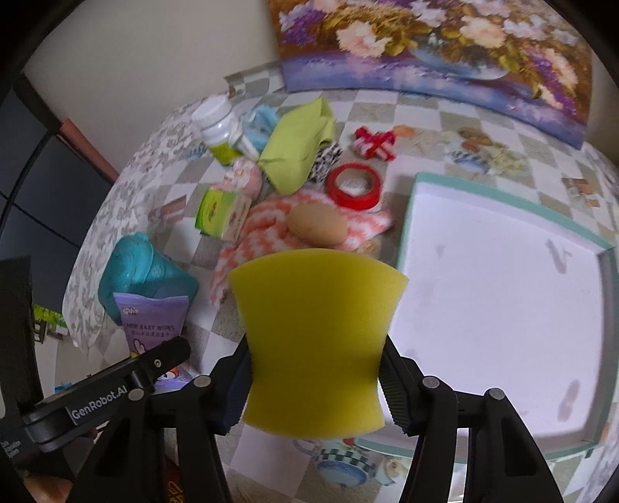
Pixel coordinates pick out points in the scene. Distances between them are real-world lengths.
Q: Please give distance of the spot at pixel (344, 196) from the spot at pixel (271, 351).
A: Approximately 17.0 centimetres.
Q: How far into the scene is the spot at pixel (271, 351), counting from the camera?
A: It's roughly 8.9 centimetres from the lens.
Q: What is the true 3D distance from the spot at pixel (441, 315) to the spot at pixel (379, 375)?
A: My estimate is 10.2 centimetres.
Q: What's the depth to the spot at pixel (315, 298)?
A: That's 8.8 centimetres.
